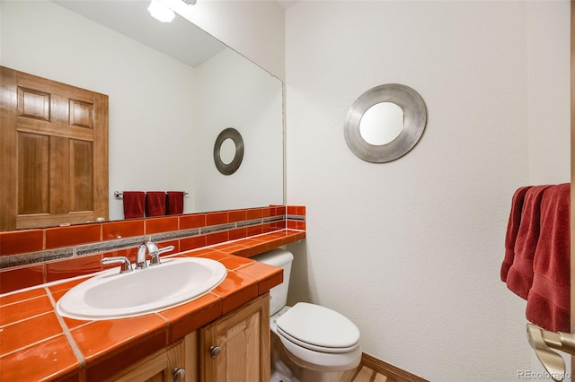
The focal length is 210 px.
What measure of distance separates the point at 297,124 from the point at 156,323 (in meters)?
1.42

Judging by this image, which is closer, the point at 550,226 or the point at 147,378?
the point at 147,378

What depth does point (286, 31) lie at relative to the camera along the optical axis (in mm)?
1667

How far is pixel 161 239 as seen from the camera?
97cm

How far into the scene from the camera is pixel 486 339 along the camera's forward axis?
1019mm

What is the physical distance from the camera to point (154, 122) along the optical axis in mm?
996

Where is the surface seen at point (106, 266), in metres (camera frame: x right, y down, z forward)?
(-0.70, 0.29, 0.82)

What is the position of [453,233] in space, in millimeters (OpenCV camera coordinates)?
(845, 218, 1078)

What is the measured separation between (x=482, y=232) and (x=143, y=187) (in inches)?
63.0

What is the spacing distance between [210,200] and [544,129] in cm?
150

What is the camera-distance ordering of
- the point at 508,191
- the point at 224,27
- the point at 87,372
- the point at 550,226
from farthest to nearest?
1. the point at 224,27
2. the point at 508,191
3. the point at 550,226
4. the point at 87,372

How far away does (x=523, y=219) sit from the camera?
0.69 meters

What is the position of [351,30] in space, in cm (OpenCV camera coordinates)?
(41, -103, 136)

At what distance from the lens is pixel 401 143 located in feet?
3.90

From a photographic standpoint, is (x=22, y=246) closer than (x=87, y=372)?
No

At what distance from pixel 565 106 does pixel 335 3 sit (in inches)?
53.2

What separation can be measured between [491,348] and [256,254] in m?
1.23

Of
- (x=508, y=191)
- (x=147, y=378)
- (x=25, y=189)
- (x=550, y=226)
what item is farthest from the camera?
(x=508, y=191)

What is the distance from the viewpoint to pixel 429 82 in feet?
3.68

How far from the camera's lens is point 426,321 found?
115cm

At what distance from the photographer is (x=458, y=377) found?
108 centimetres

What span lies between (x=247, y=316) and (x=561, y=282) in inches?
32.4
